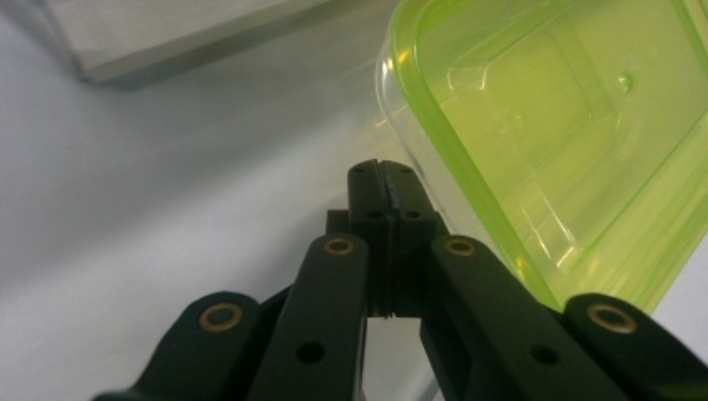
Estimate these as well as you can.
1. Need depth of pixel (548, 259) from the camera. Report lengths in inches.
6.5 inches
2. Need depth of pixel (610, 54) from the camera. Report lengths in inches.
7.2 inches
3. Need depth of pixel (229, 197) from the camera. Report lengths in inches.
4.6 inches
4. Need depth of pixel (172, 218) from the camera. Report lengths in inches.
4.4 inches
